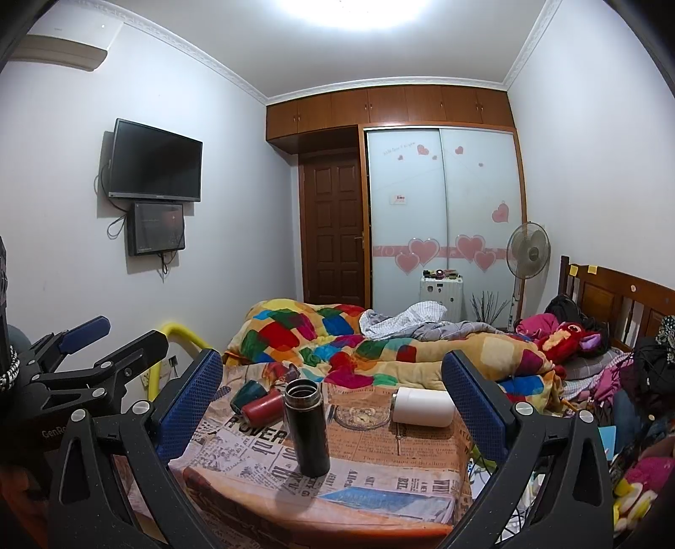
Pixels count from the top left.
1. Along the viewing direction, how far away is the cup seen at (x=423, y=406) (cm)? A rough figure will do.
48 centimeters
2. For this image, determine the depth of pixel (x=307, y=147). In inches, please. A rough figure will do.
111 inches
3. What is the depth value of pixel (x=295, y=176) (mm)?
3130 millimeters
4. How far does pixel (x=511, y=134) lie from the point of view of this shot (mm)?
1760 millimeters
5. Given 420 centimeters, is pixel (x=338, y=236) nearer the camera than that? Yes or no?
yes
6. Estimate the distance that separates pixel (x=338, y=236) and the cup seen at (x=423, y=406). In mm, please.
2727 millimeters
